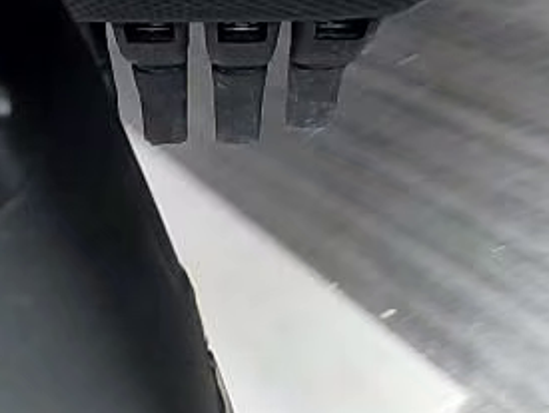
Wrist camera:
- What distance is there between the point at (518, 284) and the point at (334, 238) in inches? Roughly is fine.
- 8 in
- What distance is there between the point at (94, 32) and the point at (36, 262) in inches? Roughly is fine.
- 3 in
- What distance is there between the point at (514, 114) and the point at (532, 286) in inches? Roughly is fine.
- 7 in
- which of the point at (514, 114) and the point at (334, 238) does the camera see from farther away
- the point at (334, 238)
